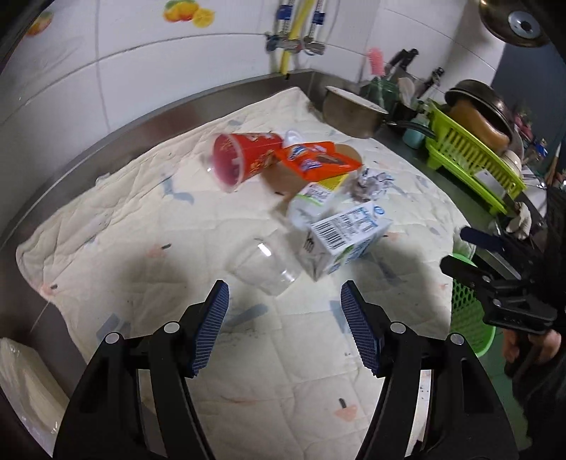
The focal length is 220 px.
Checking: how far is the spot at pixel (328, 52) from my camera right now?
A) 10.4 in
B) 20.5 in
B
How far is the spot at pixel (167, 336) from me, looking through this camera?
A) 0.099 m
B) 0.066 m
B
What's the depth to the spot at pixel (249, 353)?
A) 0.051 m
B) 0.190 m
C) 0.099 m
B
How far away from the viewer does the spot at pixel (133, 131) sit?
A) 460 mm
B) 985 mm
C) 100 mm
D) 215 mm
D
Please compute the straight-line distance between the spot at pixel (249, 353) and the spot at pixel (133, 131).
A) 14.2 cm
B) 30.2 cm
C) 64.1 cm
B
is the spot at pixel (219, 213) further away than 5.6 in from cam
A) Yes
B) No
A
